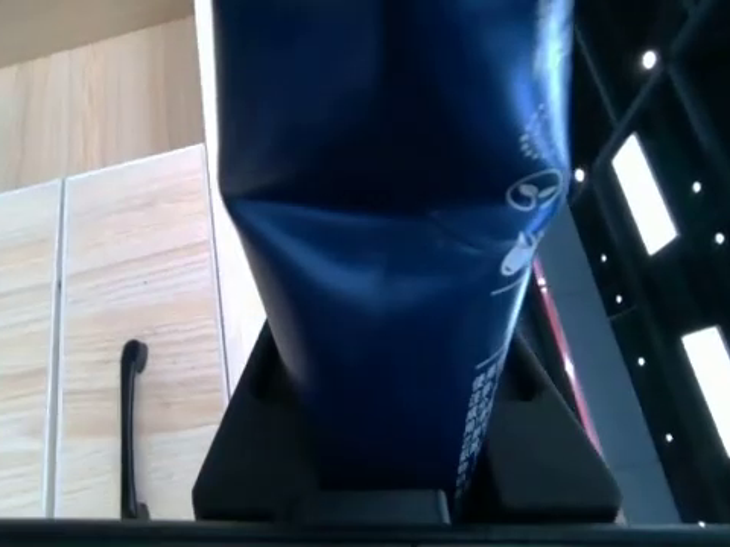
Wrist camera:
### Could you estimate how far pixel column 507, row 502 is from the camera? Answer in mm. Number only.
65

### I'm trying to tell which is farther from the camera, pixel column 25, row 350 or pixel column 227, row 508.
pixel column 25, row 350

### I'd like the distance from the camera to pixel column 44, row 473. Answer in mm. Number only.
326

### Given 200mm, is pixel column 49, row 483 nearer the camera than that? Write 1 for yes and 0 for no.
0

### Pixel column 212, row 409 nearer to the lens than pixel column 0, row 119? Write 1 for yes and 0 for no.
1

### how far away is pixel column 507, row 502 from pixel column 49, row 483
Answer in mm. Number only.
364

